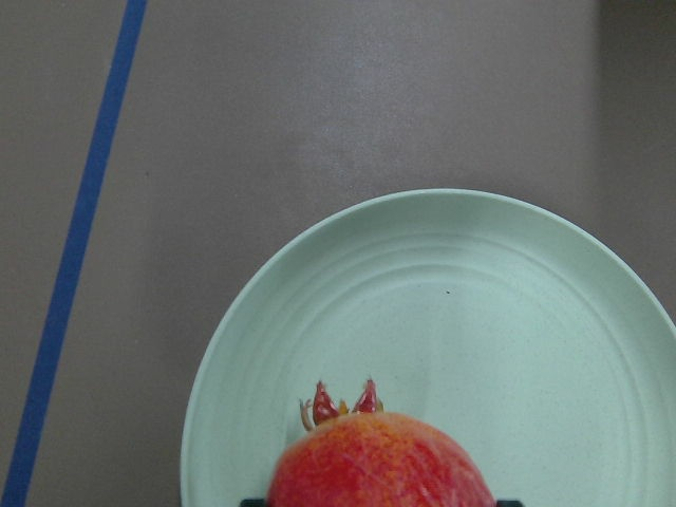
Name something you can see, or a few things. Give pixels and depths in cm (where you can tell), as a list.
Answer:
- pomegranate [380,464]
- green plate [508,317]: 24.0 cm

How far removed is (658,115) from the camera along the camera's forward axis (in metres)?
0.275

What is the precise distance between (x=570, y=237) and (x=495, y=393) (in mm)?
83

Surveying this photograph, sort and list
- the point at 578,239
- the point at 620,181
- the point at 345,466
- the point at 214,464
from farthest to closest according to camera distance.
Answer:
the point at 620,181 → the point at 578,239 → the point at 214,464 → the point at 345,466

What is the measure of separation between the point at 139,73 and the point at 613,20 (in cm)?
27.5

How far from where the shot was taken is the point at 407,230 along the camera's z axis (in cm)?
23.4

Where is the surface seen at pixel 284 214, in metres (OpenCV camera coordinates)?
(-0.028, -0.019, 0.256)

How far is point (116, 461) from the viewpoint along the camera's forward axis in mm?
230

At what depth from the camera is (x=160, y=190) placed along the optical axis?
0.839ft

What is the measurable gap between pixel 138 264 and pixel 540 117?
0.231 meters

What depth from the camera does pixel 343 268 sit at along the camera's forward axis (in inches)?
9.21

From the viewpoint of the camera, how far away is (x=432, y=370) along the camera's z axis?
0.234 metres

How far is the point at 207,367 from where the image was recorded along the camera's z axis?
0.209 m

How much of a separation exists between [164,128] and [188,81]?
0.030 metres

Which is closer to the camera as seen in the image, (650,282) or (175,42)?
(650,282)

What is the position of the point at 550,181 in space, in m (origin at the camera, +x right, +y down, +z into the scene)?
(0.115, -0.038, 0.265)

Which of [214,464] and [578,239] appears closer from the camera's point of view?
[214,464]

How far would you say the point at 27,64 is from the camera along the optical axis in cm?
26.8
